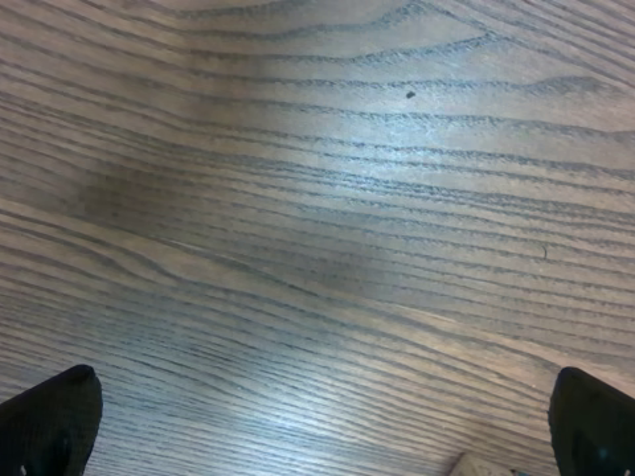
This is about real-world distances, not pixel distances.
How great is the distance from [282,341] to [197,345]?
0.037 m

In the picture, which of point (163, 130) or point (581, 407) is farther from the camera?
point (163, 130)

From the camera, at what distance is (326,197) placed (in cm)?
18.0

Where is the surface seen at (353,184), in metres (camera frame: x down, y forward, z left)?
(-0.022, 0.179, -0.015)

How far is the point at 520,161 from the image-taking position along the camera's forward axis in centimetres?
18.3

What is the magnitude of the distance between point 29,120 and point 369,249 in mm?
144

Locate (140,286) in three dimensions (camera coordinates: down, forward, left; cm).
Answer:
(2.0, 18.2, 7.5)

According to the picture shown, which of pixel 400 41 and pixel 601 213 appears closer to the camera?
pixel 400 41

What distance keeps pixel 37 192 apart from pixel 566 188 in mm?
222

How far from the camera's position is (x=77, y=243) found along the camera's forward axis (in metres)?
0.176

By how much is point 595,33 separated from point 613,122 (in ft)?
0.123

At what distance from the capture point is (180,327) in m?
0.187

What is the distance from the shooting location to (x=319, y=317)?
191 millimetres

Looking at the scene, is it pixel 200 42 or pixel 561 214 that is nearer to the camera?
pixel 200 42

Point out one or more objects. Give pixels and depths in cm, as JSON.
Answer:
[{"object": "table", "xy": [290, 396], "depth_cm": 19.9}]

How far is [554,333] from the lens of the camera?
0.203 m

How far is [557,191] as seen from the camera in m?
0.187

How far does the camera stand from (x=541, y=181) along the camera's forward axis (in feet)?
0.610
